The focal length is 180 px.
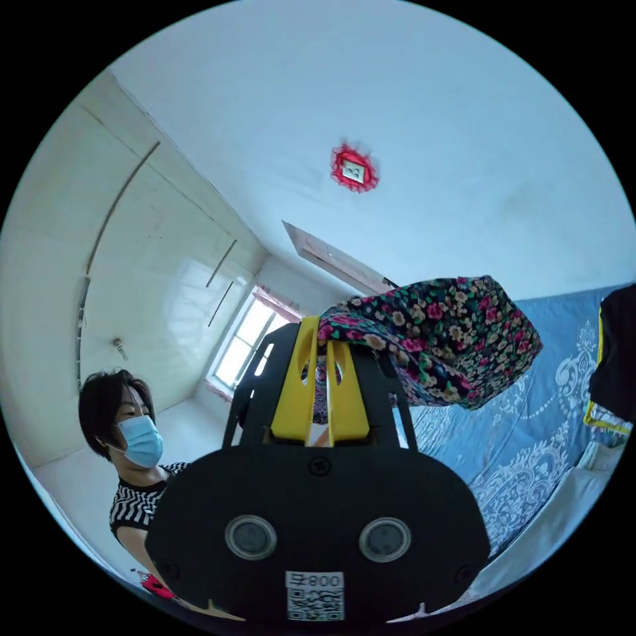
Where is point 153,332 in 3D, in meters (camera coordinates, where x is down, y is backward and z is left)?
(0.107, -1.721, 2.018)

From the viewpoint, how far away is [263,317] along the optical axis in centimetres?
352.4

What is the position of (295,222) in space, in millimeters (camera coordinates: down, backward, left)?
(-836, -1398, 198)

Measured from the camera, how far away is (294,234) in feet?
6.024

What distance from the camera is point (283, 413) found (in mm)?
64

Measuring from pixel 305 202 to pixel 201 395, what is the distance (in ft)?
13.535

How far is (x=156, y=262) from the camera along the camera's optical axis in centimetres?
131.9

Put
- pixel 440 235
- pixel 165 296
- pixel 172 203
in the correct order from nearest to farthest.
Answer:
pixel 440 235, pixel 172 203, pixel 165 296

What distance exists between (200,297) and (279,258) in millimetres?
1475

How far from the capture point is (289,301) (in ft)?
10.388

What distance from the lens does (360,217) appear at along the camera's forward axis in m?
0.903

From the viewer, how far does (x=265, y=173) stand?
89.3 centimetres

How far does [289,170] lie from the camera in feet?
2.585

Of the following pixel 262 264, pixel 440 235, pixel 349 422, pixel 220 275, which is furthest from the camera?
pixel 262 264

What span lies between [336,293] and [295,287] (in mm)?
717

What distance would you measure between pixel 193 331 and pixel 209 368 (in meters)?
1.262

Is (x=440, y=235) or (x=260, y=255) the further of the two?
(x=260, y=255)

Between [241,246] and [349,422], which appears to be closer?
[349,422]

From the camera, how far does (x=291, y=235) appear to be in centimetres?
181.1

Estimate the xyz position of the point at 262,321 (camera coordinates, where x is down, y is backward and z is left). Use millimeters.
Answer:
(-36, -3526, 1104)

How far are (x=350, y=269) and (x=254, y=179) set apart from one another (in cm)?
123.9

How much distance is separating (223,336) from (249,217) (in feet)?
7.745

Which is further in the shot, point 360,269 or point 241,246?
point 241,246
